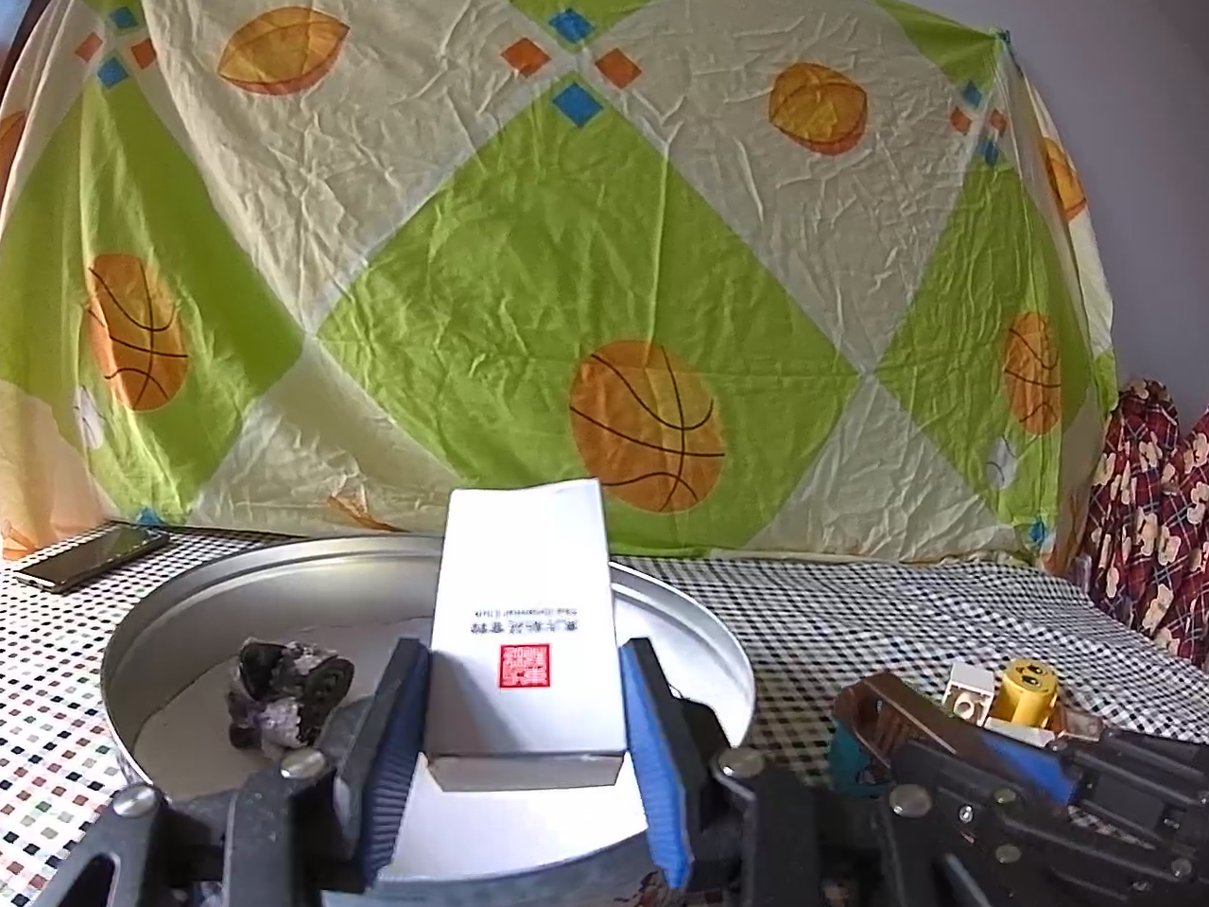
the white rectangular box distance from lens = 0.127 m
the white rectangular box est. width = 0.040 m
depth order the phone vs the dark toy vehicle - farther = The phone
